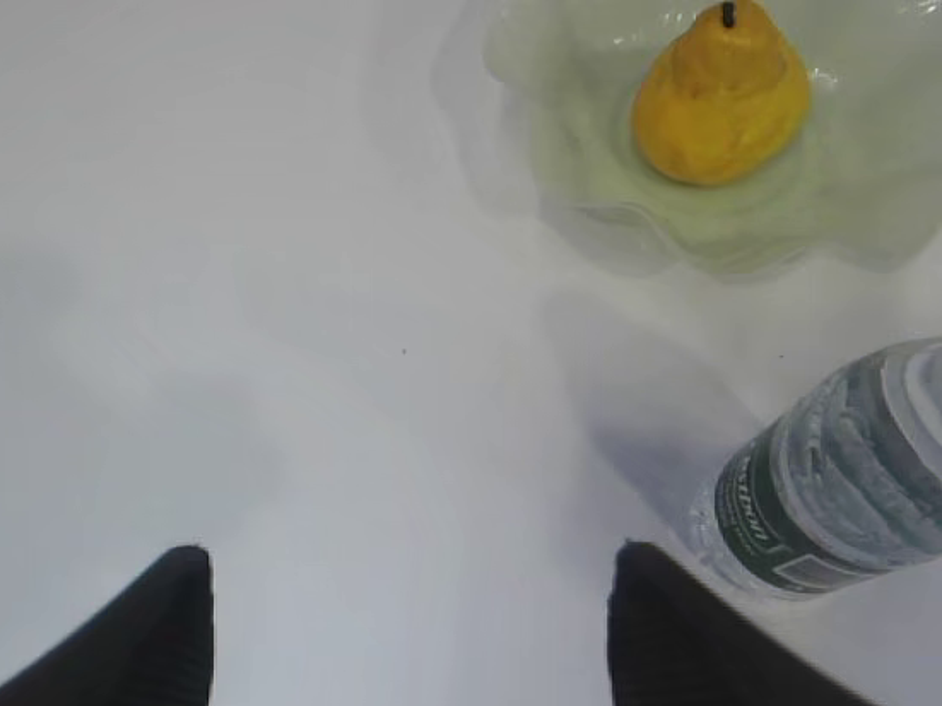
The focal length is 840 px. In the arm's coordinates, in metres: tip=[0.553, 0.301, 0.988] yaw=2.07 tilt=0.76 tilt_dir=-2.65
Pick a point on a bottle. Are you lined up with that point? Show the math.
Bottle: pixel (826, 505)
Spot straight below the gripper: (398, 688)
Offset right in the picture ≈ 0.123 m
Offset up in the picture ≈ 0.046 m
Picture right, in the arm's axes = (cos(yaw), sin(yaw)) = (cos(2.07), sin(2.07)) = (-0.479, 0.878)
Picture up, in the arm's axes = (-sin(yaw), cos(yaw)) = (-0.878, -0.479)
Move = offset right * picture right + offset up * picture up = 0.123 * (-0.479, 0.878) + 0.046 * (-0.878, -0.479) = (-0.099, 0.086) m
Goal = tip + move = (0.553, 0.301) + (-0.099, 0.086) = (0.454, 0.387) m
Distance to move = sqrt((-0.099)^2 + 0.086^2) = 0.131 m
Lined up (within 0.02 m)? 0.131 >= 0.02, so no
